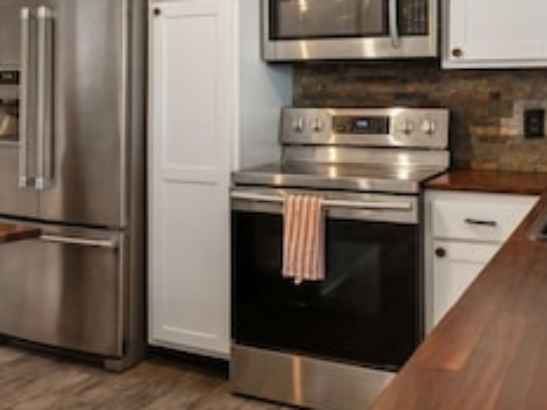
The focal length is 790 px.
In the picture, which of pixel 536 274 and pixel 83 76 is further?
pixel 83 76

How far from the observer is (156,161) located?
3506 millimetres

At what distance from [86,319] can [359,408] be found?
1297 millimetres

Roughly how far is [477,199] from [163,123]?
4.48 feet

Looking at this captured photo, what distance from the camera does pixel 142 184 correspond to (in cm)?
360

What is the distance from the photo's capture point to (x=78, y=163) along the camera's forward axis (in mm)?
3549

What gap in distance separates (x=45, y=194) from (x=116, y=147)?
1.46ft

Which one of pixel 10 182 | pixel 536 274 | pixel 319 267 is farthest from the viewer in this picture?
pixel 10 182

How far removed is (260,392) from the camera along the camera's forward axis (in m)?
3.28

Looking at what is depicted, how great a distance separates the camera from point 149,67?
3.48 metres

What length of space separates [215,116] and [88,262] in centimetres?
91

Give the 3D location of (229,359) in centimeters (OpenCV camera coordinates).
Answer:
(-20, 63, 340)

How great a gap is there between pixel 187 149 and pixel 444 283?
1.19 metres

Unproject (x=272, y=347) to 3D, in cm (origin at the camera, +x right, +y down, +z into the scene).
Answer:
(-2, 55, 325)

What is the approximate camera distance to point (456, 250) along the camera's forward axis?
9.73ft

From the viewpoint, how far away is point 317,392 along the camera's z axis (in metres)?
3.17

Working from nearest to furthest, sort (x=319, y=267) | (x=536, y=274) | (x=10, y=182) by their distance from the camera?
(x=536, y=274)
(x=319, y=267)
(x=10, y=182)

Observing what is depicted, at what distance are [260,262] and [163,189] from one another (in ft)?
1.97

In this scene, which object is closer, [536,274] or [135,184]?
[536,274]

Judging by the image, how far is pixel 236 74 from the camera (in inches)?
129

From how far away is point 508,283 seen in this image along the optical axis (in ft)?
4.68

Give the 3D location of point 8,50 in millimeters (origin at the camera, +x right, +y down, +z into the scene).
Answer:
(-1287, -743, 3627)
